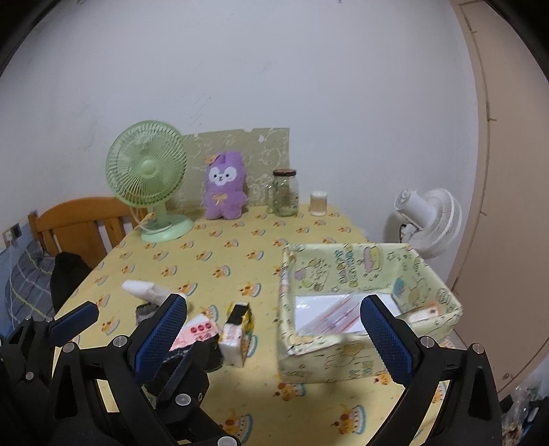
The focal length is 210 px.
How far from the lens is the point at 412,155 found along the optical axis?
2.344 feet

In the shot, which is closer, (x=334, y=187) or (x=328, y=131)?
(x=328, y=131)

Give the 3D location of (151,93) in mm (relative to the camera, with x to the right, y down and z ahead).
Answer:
(-439, -520, 542)

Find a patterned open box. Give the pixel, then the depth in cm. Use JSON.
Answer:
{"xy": [360, 274], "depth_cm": 29.6}

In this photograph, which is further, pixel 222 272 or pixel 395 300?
pixel 222 272

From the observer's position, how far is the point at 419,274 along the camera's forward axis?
0.236m

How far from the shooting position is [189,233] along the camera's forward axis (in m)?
0.579

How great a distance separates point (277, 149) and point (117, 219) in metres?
0.704

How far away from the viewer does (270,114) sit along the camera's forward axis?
2.080ft

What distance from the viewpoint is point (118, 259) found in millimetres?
447

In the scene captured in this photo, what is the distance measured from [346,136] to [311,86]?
225mm

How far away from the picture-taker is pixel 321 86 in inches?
23.42

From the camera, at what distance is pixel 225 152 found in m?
0.680

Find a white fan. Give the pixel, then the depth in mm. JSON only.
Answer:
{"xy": [428, 219], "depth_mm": 626}

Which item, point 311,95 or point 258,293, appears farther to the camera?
point 311,95

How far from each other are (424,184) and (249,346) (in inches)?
38.41

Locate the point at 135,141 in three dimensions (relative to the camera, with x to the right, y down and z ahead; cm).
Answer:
(-32.2, -22.2, 38.2)

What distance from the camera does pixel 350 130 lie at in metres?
0.671

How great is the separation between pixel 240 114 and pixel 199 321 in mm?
643
